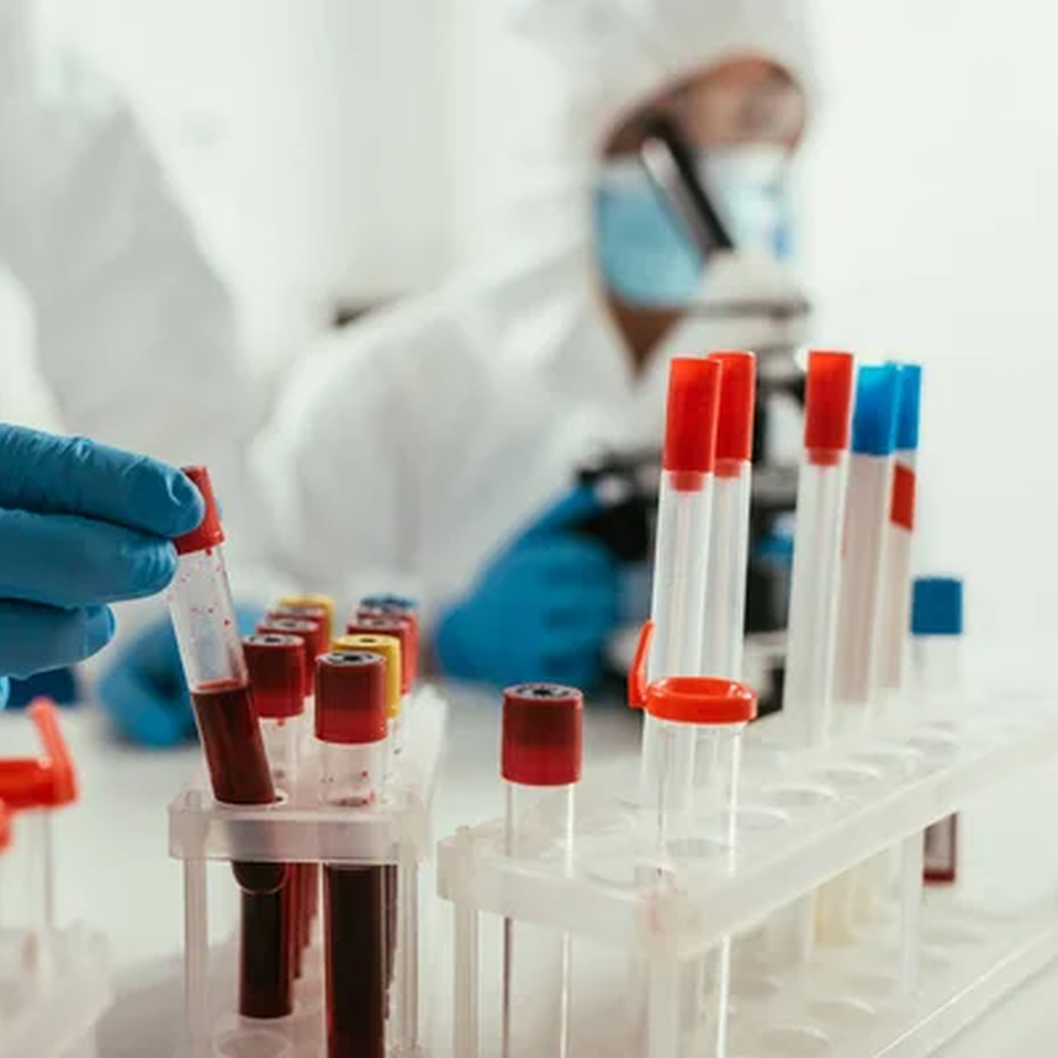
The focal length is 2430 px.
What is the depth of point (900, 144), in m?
1.187
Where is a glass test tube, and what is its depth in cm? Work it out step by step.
Pixel: (815, 591)
Opposite edges: (789, 961), (831, 353)
Apparent span = √((831 - 789)² + (961 - 353)²) = 609 px
Actual span ≈ 16.1 cm
Depth = focal length · actual span / apparent span = 2430 · 16.1 / 609 = 64.2 cm
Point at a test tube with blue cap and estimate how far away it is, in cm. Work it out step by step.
Pixel: (900, 538)
Opposite edges: (890, 696), (911, 366)
Apparent span = √((911 - 890)² + (696 - 366)²) = 331 px
Actual span ≈ 9.1 cm
Depth = focal length · actual span / apparent span = 2430 · 9.1 / 331 = 66.8 cm
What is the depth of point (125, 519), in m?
0.579
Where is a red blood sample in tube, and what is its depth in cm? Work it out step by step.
Pixel: (236, 765)
Opposite edges: (218, 683), (265, 890)
Apparent span = √((265 - 218)² + (890 - 683)²) = 212 px
Actual span ≈ 4.9 cm
Depth = focal length · actual span / apparent span = 2430 · 4.9 / 212 = 56.2 cm
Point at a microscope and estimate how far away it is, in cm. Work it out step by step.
Pixel: (771, 429)
Opposite edges: (681, 133), (765, 710)
Apparent span = √((765 - 681)² + (710 - 133)²) = 583 px
Actual span ≈ 24.6 cm
Depth = focal length · actual span / apparent span = 2430 · 24.6 / 583 = 102.5 cm
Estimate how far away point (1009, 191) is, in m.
1.129
